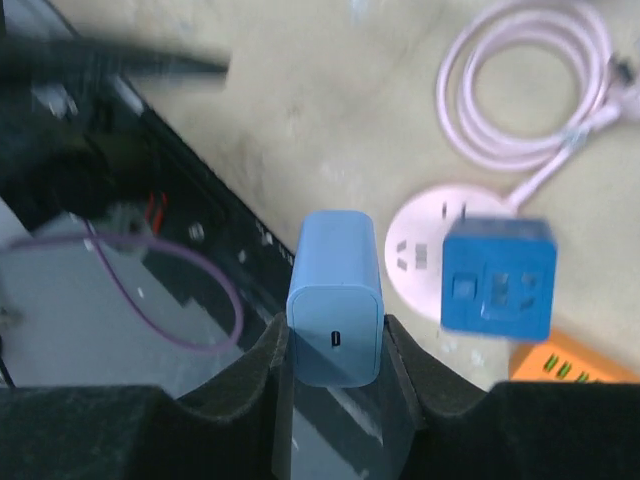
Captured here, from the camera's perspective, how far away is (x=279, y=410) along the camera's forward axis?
0.081m

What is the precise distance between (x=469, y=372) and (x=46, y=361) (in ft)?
1.671

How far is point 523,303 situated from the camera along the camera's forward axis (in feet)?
0.752

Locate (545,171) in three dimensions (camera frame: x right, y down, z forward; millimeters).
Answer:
(147, -45, 275)

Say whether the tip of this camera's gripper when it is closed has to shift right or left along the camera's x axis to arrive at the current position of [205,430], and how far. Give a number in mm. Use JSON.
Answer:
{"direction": "left", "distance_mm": 19}

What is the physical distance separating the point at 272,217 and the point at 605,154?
0.256m

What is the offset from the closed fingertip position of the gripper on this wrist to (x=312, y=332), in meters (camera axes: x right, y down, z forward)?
(-0.009, -0.002, -0.022)

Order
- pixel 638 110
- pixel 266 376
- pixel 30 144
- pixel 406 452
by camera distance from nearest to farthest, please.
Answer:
pixel 406 452 < pixel 266 376 < pixel 638 110 < pixel 30 144

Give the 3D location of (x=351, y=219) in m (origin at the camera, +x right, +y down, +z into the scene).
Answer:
(0.011, -0.007, 0.149)

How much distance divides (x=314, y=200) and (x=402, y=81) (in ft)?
0.380

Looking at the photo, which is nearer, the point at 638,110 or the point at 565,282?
the point at 638,110

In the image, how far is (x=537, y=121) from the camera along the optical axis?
0.282 m

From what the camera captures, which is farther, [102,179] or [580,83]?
[102,179]

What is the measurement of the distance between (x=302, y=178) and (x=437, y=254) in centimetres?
13.0

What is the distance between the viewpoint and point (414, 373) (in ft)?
0.288

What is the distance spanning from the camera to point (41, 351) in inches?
21.80

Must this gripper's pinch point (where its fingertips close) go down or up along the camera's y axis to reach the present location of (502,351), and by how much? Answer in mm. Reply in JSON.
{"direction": "down", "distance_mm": 59}

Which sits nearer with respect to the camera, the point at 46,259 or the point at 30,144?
the point at 30,144

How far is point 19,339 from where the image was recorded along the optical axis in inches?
22.29

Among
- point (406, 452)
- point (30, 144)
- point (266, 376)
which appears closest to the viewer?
point (406, 452)

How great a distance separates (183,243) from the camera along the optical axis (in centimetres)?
42.1

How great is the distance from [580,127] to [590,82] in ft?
0.095

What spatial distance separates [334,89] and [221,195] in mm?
139

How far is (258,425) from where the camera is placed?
0.219 ft

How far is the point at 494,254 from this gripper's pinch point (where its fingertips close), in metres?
0.121

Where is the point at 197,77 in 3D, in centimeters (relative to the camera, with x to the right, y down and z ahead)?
(-4.2, -5.6, 15.4)

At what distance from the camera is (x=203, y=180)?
399 millimetres
